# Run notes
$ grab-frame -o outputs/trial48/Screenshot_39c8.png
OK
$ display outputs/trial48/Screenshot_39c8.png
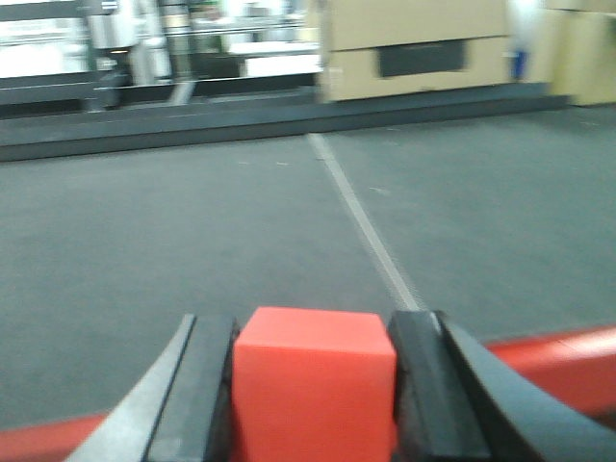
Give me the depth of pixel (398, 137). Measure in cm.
119.6

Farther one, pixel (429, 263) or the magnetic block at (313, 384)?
pixel (429, 263)

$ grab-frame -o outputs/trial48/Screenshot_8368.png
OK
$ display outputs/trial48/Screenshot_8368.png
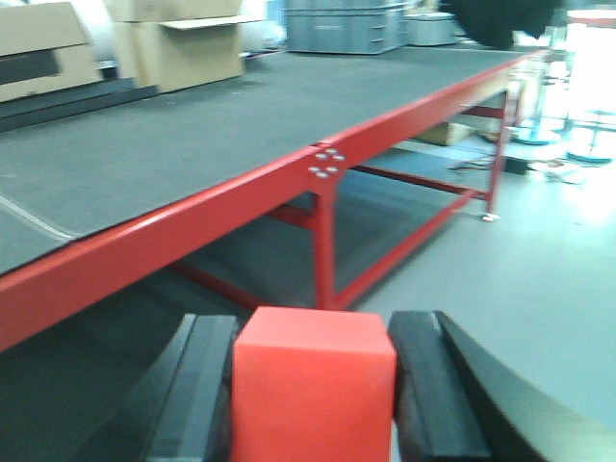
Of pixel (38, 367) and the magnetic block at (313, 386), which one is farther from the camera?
pixel (38, 367)

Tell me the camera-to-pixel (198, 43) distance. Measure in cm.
174.1

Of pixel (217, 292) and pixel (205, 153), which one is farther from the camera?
pixel (217, 292)

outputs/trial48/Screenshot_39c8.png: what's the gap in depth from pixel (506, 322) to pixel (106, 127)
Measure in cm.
63.2

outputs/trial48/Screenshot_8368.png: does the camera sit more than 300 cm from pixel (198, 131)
No

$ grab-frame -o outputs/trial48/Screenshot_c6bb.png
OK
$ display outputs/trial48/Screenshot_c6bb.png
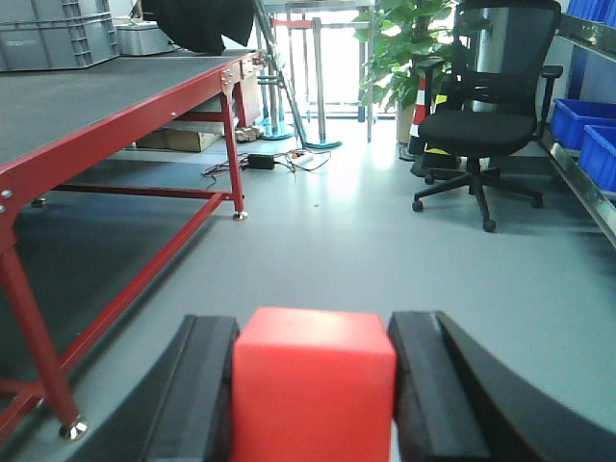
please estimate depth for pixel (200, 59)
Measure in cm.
230.9

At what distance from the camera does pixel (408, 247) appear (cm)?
207.3

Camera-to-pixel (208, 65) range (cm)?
213.7

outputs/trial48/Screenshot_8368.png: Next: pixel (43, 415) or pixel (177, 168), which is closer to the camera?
pixel (177, 168)

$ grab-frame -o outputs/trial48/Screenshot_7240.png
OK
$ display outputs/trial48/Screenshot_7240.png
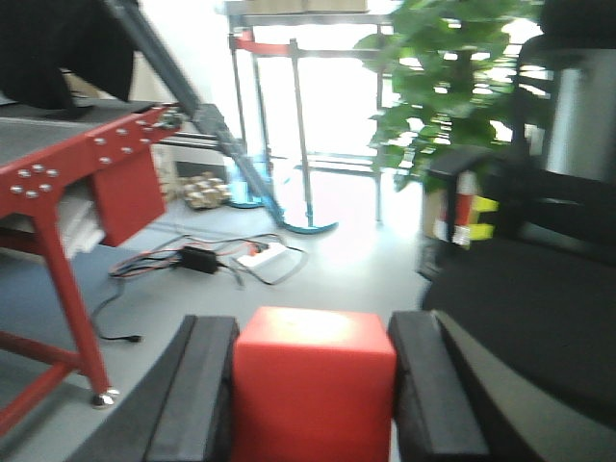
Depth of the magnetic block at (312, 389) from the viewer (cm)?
9.3

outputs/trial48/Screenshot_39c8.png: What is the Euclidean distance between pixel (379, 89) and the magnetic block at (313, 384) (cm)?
119.2

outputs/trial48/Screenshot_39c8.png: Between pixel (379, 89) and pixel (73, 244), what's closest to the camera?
pixel (73, 244)

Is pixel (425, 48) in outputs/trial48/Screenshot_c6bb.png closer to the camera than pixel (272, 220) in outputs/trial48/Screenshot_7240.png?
No

